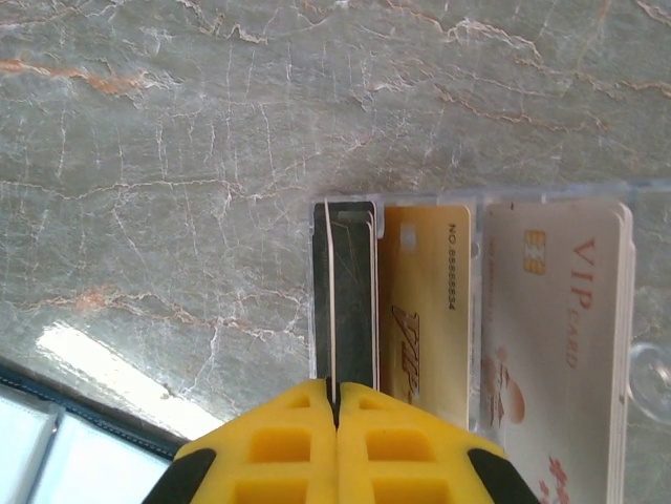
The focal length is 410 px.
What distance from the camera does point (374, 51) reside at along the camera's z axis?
0.175 m

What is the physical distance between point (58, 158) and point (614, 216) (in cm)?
21.6

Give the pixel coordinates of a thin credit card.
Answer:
(323, 295)

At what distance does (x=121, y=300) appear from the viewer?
192mm

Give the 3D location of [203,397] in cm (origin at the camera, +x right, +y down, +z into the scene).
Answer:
(-6.5, 7.1, 19.6)

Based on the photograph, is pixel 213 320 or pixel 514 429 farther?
pixel 213 320

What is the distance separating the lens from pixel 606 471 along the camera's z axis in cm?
9.1

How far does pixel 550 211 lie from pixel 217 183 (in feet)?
0.450

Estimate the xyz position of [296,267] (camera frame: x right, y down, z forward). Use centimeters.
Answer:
(-2.0, 0.8, 18.7)

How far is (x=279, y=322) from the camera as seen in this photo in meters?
0.190

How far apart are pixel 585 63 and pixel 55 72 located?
0.232 metres

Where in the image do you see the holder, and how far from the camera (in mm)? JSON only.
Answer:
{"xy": [43, 445], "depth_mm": 193}

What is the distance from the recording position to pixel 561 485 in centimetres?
10.3

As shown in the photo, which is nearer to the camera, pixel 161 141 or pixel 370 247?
pixel 370 247

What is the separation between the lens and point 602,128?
174 millimetres

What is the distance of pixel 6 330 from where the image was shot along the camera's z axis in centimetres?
19.7

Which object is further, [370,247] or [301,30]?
[301,30]

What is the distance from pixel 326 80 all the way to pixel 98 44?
10.3 centimetres

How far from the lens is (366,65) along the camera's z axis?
0.176 meters
